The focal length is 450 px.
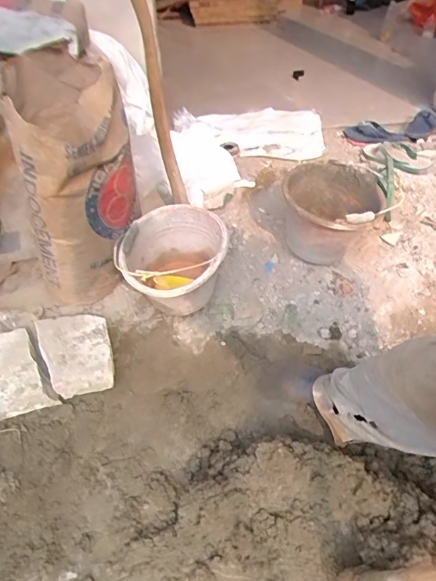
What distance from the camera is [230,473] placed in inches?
34.92

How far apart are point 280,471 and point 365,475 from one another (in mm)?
161

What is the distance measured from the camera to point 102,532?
887 millimetres

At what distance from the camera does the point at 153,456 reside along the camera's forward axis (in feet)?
3.204

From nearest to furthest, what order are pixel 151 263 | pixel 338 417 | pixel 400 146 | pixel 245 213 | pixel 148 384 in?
1. pixel 338 417
2. pixel 148 384
3. pixel 151 263
4. pixel 245 213
5. pixel 400 146

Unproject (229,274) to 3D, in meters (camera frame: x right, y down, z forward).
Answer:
(0.034, -0.045, 1.274)

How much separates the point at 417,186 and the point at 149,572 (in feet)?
4.627

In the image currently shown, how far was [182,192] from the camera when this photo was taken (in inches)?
52.17

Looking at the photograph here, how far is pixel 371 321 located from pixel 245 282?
1.154ft

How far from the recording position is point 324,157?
70.15 inches

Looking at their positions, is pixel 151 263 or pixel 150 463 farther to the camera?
pixel 151 263

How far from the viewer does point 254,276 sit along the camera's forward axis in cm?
127.7

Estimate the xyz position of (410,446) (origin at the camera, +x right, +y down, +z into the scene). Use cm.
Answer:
(34.2, 27.7, 79.6)

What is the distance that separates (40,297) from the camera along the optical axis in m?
1.187

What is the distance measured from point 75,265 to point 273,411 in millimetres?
583

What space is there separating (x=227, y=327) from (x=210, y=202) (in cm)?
47.5

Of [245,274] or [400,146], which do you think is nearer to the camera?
[245,274]

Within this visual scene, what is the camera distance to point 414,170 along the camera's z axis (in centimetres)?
158.9

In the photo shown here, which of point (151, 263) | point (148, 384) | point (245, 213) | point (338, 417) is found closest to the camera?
point (338, 417)

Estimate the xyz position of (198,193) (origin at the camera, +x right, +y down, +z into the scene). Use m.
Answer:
(-0.065, -0.317, 1.458)

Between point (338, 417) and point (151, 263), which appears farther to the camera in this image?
point (151, 263)

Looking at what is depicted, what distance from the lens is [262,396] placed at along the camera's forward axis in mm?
1053

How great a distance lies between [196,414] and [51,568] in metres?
0.400
